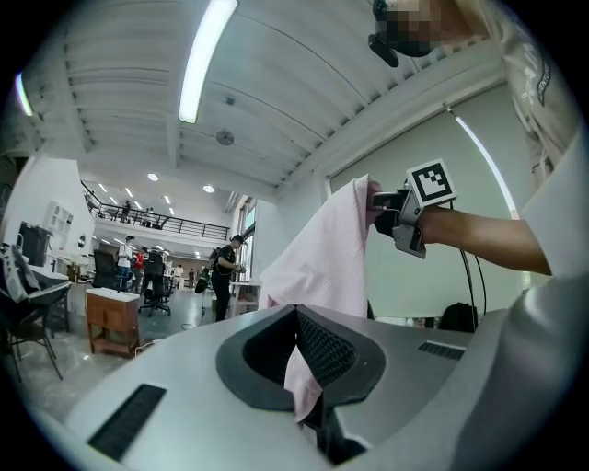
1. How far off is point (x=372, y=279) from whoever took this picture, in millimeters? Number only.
1269
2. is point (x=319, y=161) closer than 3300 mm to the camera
Yep
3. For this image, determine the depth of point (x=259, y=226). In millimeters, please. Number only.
3526
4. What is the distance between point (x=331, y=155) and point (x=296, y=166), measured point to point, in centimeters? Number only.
70.2
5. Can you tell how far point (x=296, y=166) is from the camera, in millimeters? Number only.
2214
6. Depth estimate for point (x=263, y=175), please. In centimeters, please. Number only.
239.8
